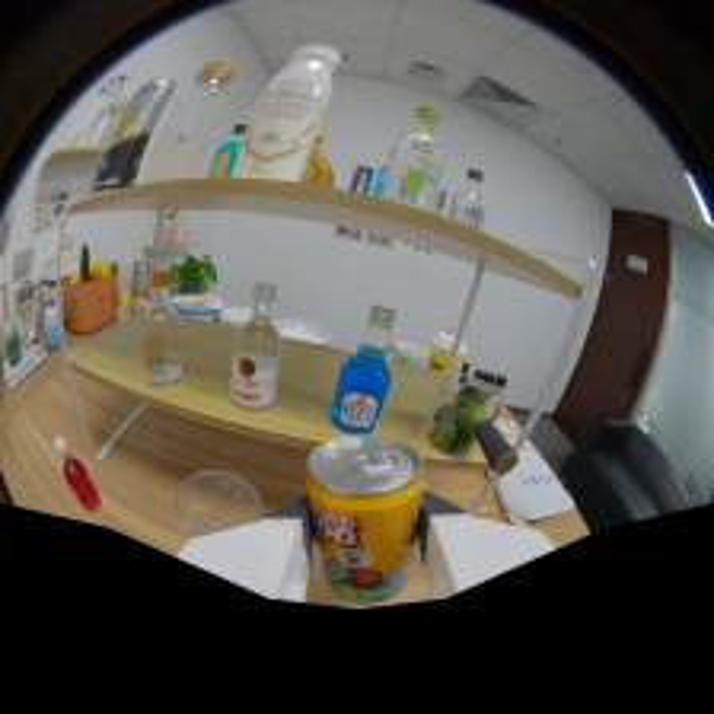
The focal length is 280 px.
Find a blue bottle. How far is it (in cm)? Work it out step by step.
Location: (364, 377)
Endpoints: (344, 362), (389, 378)
Span in the image = sqrt((389 - 344)^2 + (378 - 362)^2) = 48 px
Physical span ≈ 3.5 cm
Distance from the camera = focal length * physical span / span in the image = 280 * 3.5 / 48 = 20.4 cm
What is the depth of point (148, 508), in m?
0.216
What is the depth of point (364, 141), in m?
1.540
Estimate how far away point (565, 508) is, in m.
0.335
